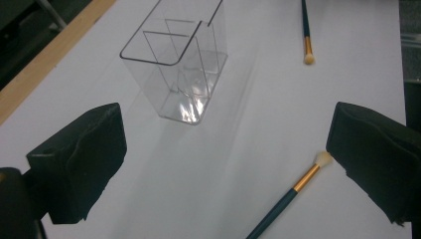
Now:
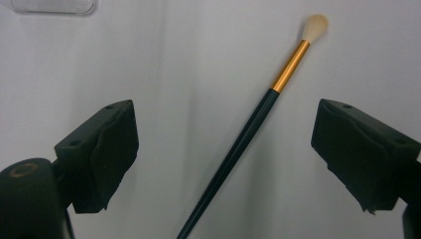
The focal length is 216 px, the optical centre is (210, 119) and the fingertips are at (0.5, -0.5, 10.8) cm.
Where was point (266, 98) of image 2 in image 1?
[288, 193]
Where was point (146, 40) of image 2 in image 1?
[222, 143]
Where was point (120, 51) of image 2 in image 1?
[206, 146]
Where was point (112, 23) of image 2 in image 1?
[206, 131]
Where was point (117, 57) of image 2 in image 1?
[203, 149]
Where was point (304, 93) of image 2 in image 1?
[315, 196]
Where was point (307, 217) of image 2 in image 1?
out of view
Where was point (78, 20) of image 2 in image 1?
[188, 127]
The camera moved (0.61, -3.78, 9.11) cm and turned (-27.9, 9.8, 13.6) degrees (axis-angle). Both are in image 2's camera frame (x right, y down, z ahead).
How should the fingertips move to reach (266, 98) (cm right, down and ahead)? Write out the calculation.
In image 1: (288, 193)
Lens distortion: small
Corrected for the turn = (288, 193) rotated by (27.9, -9.8, -13.6) degrees = (248, 70)
Disparity in y = 70 − 98 = -28 px
Pixels from centre = 70 − 119 = -49 px
Depth = (focal length × move down − pixels from centre × move ahead) ÷ disparity = (216 × (-3.78) − (-49) × 9.11) ÷ (-28) = (-816.48 − (-446.39)) ÷ (-28) = -370.09 ÷ (-28) = 13.2 cm
Right of the camera = (x − centre x) × depth ÷ focal length = (266 − 210) × 13.2 ÷ 216 = 3.4 cm
Down from the camera = (y − centre y) × depth ÷ focal length = (98 − 119) × 13.2 ÷ 216 = -1.3 cm
Offset = (right, down, depth) − fingertips = (3.4, -1.3, 13.2) − (0.5, -0.5, 10.8) = (2.9, -0.8, 2.4) cm
Between the fingers? no
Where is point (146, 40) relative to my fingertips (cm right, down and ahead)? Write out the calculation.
In image 1: (222, 143)
Lens distortion: small
Corrected for the turn = (222, 143) rotated by (27.9, -9.8, -13.6) degrees = (176, 35)
Disparity in x = 176 − 146 = 30 px
Pixels from centre = 176 − 210 = -34 px
Depth = (focal length × move right − pixels from centre × move ahead) ÷ disparity = (216 × 0.61 − (-34) × 9.11) ÷ 30 = (131.76 − (-309.74)) ÷ 30 = 441.5 ÷ 30 = 14.7 cm
Right of the camera = (x − centre x) × depth ÷ focal length = (146 − 210) × 14.7 ÷ 216 = -4.4 cm
Down from the camera = (y − centre y) × depth ÷ focal length = (40 − 119) × 14.7 ÷ 216 = -5.4 cm
Offset = (right, down, depth) − fingertips = (-4.4, -5.4, 14.7) − (0.5, -0.5, 10.8) = (-4.9, -4.9, 3.9) cm
Between the fingers? no
